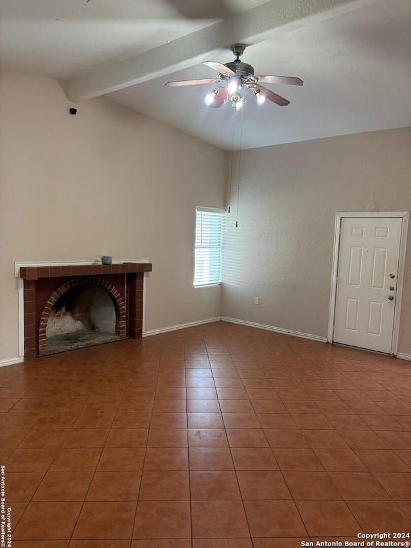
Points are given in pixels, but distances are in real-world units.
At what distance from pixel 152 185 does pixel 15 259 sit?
7.02 feet

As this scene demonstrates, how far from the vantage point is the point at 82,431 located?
2.84m

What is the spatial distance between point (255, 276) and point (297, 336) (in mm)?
1170

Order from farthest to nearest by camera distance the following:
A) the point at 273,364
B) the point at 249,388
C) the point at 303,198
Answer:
the point at 303,198
the point at 273,364
the point at 249,388

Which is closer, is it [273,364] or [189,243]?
[273,364]

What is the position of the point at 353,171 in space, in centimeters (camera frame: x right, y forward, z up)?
(199, 512, 138)

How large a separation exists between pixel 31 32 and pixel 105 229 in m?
2.29

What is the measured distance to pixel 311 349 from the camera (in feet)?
17.0

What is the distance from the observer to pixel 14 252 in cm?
407

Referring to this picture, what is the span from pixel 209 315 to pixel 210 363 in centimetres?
218

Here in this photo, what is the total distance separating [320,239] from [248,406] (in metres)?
2.99

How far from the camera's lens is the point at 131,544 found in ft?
6.00

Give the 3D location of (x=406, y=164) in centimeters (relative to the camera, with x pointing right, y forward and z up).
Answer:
(248, 469, 135)

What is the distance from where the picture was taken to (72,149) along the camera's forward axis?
4.48 m

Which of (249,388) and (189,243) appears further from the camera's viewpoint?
(189,243)

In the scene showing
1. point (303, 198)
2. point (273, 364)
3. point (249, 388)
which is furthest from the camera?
point (303, 198)

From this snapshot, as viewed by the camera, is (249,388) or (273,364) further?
(273,364)

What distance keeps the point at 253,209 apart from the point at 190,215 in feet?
3.50

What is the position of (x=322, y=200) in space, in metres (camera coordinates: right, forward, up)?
(1.66, 5.44, 1.05)

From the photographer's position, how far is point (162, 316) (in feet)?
18.9

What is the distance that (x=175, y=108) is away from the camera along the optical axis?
4785 millimetres

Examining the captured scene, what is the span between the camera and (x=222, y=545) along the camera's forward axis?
1.84m

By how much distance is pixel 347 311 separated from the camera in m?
5.31
